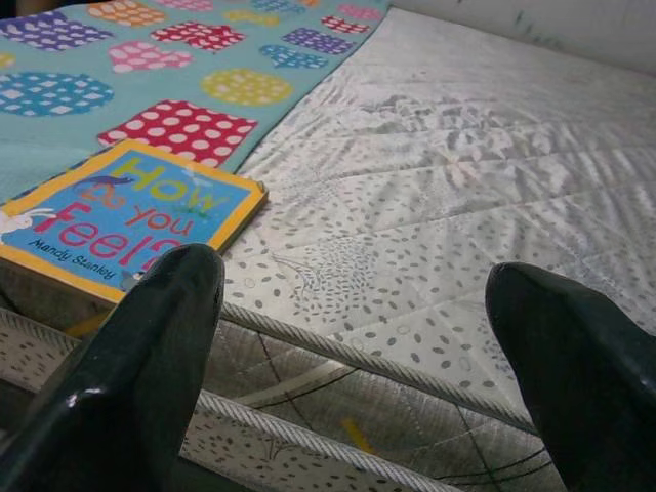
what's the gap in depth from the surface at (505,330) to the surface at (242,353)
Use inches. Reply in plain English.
Roughly 8.0in.
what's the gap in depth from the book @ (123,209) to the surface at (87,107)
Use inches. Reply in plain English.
Roughly 5.7in.
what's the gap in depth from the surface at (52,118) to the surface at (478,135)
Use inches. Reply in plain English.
Roughly 7.0in.
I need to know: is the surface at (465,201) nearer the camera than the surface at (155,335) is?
No
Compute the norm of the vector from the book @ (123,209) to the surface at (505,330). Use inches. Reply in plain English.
roughly 13.1in
